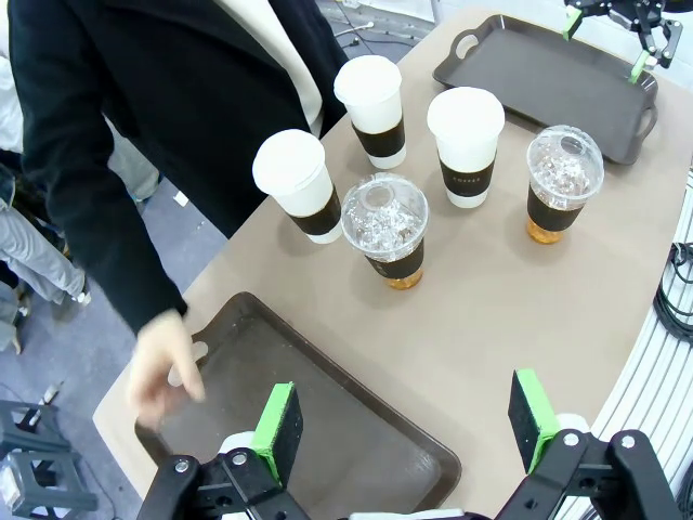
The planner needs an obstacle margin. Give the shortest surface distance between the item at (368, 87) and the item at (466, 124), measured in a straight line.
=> 6.2 cm
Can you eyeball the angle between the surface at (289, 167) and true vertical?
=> 83 deg
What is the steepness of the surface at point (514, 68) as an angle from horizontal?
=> 1 deg
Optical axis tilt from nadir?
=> 29 deg
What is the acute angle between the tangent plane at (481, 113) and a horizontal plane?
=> 3 deg
